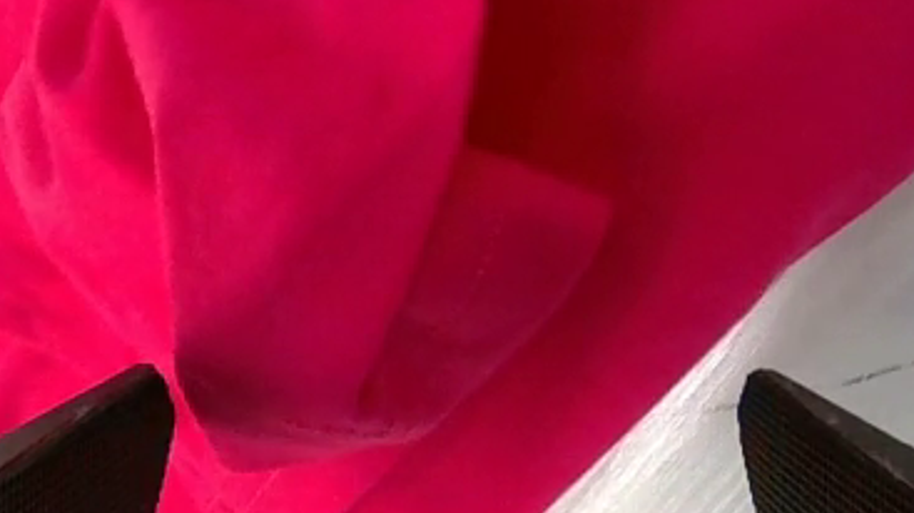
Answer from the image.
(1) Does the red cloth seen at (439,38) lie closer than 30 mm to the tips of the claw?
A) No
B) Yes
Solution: A
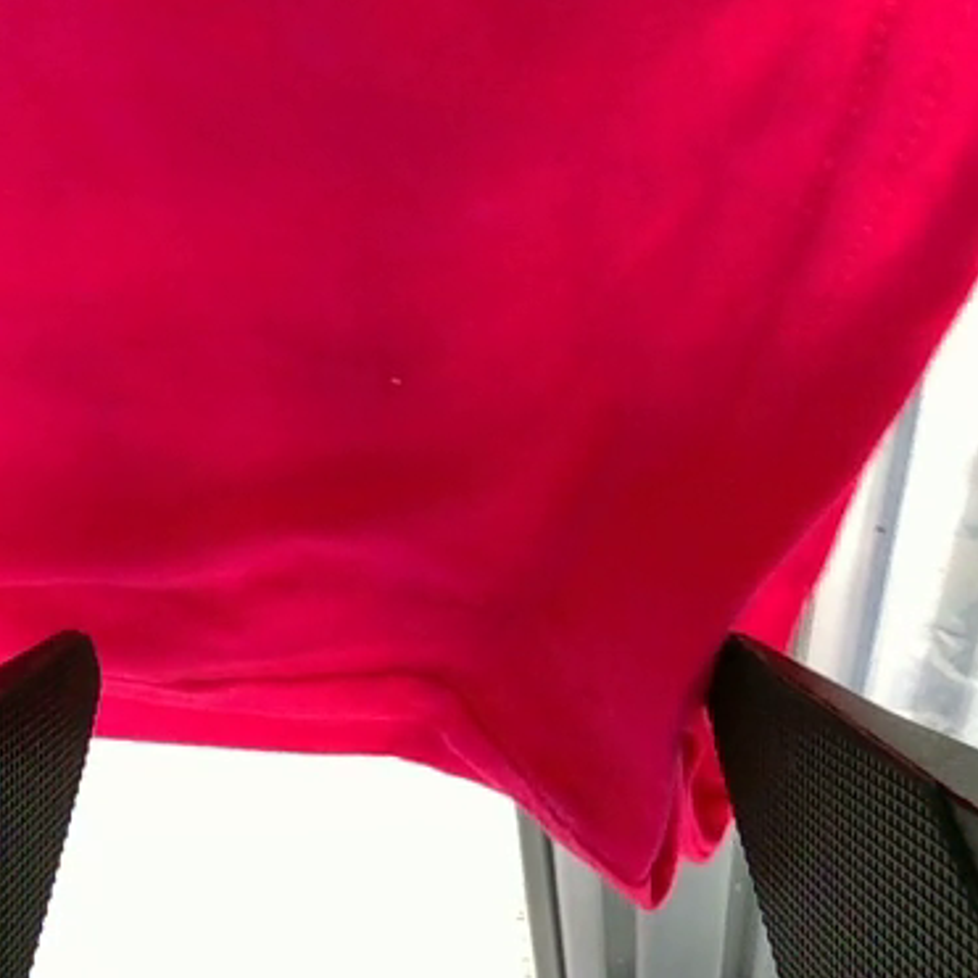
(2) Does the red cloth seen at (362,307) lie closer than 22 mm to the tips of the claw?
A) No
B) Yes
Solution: A
